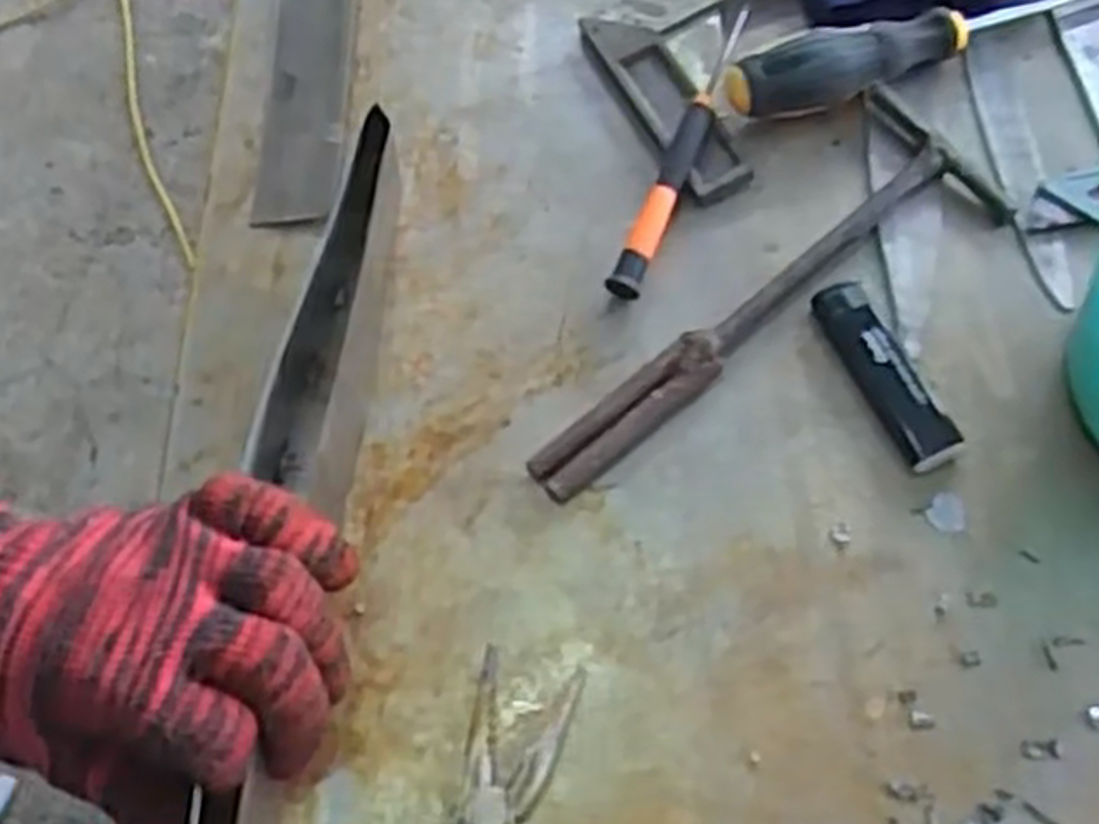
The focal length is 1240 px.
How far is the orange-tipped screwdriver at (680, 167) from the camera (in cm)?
52.6
